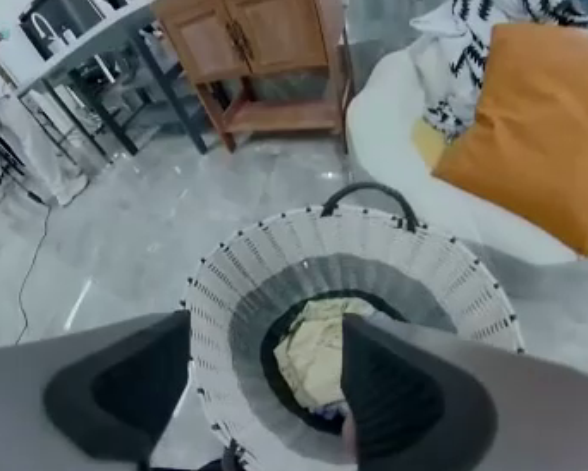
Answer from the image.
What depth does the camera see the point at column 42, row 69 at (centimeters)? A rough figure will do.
96 cm
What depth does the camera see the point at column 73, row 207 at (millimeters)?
1449 mm
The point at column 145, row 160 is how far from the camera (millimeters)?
1467 mm
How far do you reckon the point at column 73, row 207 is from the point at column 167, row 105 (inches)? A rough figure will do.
39 in
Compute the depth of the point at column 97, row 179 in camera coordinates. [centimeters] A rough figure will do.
154 cm
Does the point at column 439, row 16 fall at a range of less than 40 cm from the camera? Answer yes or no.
No
